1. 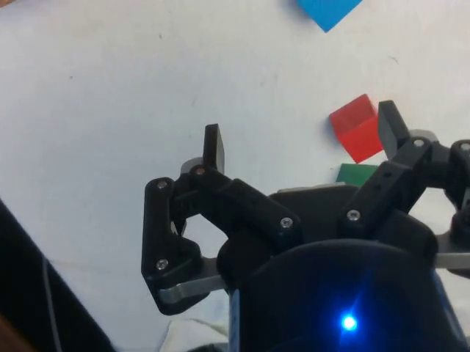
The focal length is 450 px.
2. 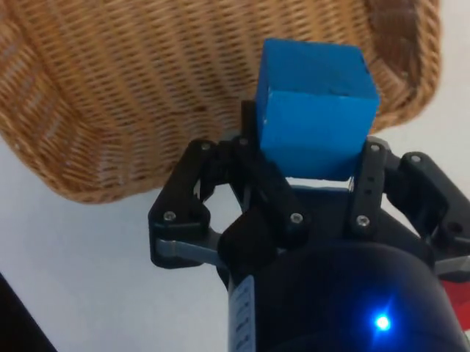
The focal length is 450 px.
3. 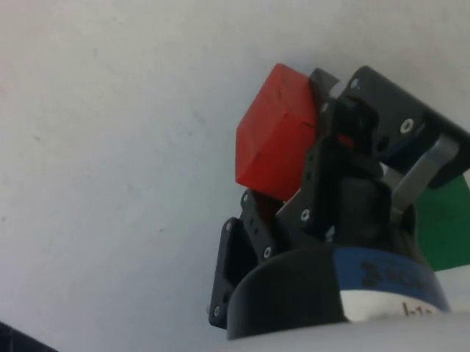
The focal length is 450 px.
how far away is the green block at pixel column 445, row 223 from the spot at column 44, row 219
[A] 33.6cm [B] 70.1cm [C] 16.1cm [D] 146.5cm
[A] 33.6cm
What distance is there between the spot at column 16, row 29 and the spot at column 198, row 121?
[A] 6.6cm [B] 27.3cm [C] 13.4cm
[C] 13.4cm
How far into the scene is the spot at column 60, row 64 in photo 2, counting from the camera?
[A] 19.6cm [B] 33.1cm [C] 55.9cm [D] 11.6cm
[B] 33.1cm
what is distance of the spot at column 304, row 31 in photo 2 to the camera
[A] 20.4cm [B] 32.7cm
[B] 32.7cm
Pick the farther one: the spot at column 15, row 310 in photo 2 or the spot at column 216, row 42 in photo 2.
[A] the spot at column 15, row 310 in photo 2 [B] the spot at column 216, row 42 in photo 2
[A] the spot at column 15, row 310 in photo 2
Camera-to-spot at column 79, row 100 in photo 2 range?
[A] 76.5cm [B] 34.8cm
[B] 34.8cm
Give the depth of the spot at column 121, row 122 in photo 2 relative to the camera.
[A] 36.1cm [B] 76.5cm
[A] 36.1cm
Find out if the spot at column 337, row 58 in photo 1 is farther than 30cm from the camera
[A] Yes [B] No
[A] Yes
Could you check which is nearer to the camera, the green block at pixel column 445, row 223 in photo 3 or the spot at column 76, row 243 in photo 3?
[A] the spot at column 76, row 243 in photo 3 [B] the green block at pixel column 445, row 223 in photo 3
[B] the green block at pixel column 445, row 223 in photo 3
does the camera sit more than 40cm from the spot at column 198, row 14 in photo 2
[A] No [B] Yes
[A] No
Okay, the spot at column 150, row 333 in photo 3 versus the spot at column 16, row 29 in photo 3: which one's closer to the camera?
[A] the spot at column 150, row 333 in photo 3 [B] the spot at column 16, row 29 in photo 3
[B] the spot at column 16, row 29 in photo 3
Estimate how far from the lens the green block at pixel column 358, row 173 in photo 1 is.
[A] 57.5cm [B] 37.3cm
[A] 57.5cm
